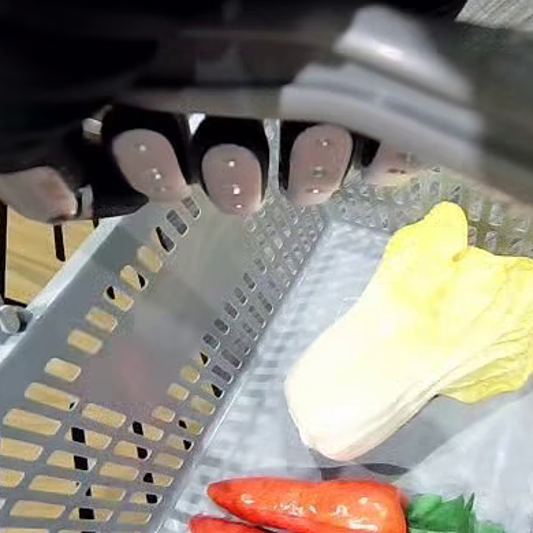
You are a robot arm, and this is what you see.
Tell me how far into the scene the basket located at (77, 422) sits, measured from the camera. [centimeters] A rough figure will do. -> Maybe 20 centimeters.
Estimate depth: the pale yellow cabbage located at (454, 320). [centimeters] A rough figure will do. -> Depth: 25 centimeters.
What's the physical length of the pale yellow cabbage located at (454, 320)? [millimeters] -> I make the pale yellow cabbage located at (454, 320) about 157 millimeters.
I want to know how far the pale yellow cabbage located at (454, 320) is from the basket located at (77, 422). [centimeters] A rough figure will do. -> About 22 centimeters apart.
